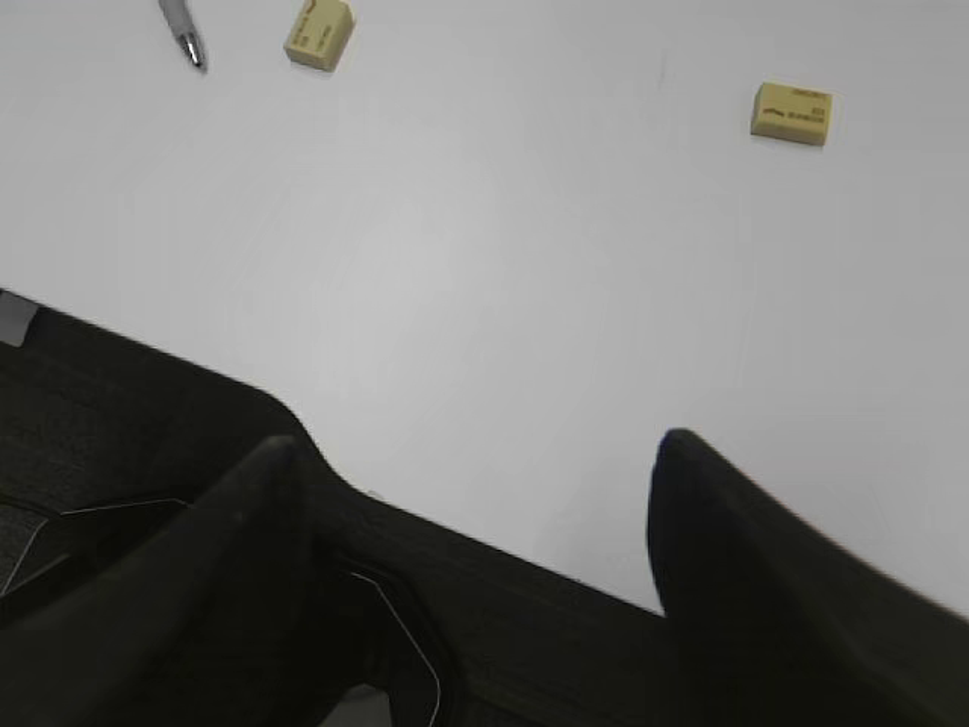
**how far forward must the claw go to be level with the pen at (179,29)
Give it in m.**
~0.292 m

**What's the along-axis gap between the gripper tips and the eraser at (792,114) in m?**
~0.245 m

**Shift needed to aim at the pen at (179,29), excluding any forward motion in m?**
0.138 m to the left, 0.058 m up

**Sideways and up-down adjustment to point the claw at the eraser at (792,114) in m?**
0.146 m to the right, 0.024 m up

